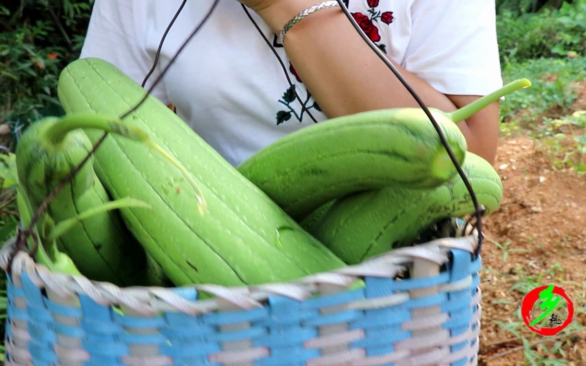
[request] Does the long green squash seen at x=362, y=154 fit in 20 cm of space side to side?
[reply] yes
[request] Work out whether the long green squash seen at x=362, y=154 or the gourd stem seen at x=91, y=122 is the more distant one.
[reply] long green squash
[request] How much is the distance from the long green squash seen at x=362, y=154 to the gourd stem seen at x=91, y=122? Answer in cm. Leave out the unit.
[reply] 26.6
